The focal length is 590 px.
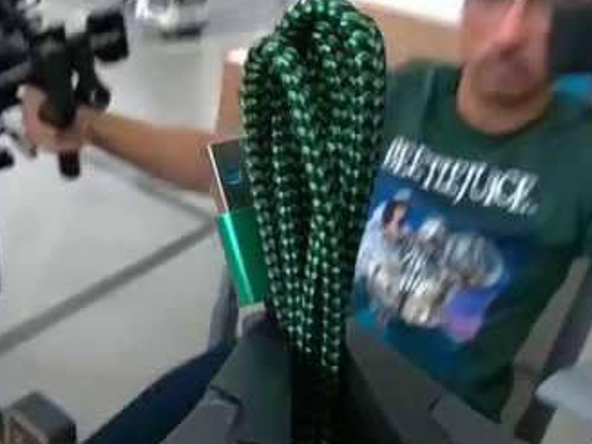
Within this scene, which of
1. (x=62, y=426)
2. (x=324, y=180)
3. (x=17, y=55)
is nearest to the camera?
(x=324, y=180)

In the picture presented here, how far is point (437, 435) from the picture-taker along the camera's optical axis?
2.55 inches

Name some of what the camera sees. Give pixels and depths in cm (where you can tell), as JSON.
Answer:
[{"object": "green cable", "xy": [312, 189]}, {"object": "green T-shirt", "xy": [484, 243], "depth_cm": 71.4}]

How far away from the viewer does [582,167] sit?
67.4 cm

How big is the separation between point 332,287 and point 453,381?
739 millimetres

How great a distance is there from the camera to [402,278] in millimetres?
754

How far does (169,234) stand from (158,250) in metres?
0.134

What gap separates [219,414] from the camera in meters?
0.068

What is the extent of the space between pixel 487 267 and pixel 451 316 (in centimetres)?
7.7

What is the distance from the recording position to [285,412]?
0.070m

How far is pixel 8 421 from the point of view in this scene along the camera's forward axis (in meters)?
0.413

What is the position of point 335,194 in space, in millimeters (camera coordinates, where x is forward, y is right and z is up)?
(93, 6, 4)

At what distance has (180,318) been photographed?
2.032 metres

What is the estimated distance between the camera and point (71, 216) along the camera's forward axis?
2507 mm

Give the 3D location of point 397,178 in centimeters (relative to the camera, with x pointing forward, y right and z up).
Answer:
(75.3, 12.7, 5.4)

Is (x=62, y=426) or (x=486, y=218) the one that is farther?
(x=486, y=218)

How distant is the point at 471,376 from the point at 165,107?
337.3 centimetres

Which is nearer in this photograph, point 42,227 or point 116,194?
point 42,227
